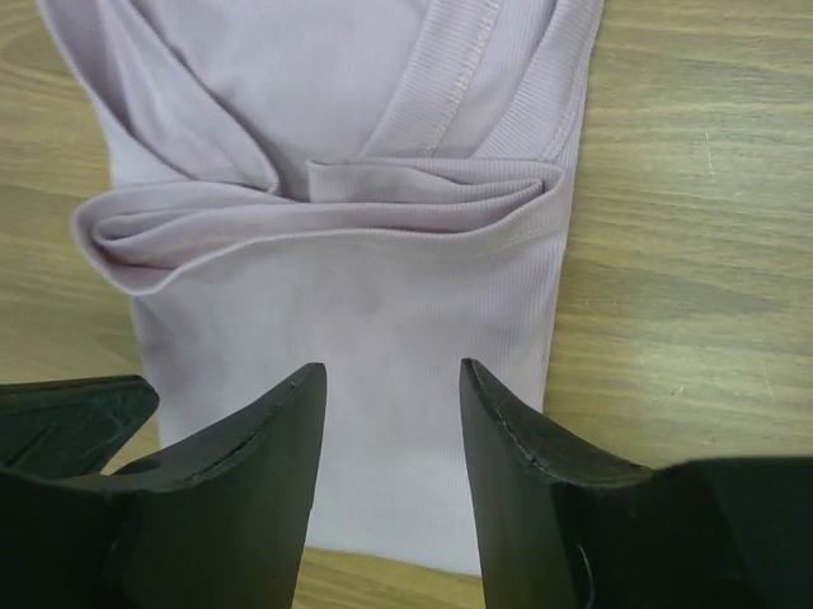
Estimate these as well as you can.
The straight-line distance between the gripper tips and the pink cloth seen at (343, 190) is 3.5 inches.
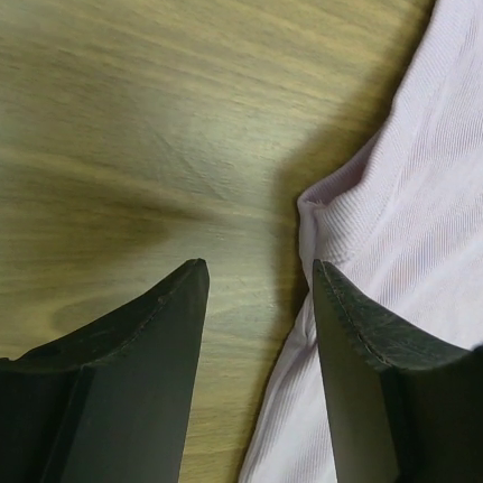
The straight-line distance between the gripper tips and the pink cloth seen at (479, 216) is 6.1 inches.
